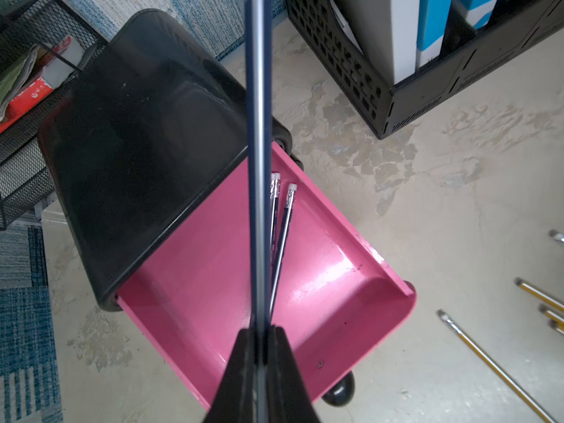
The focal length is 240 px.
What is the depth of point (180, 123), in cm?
17.8
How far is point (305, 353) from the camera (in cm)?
20.0
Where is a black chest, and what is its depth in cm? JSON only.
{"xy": [141, 128], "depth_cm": 19.0}
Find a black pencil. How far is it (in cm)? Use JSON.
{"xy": [258, 128], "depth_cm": 6.3}
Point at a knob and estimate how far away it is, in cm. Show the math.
Location: (338, 393)
Opposite edges: (329, 405), (354, 382)
Apparent size = √((354 − 329)² + (405 − 382)²) = 34 px
True size ≈ 2.4 cm
Distance from the camera = focal length × true size ÷ apparent size = 240 × 2.4 ÷ 34 = 16.9 cm
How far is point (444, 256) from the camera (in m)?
0.257
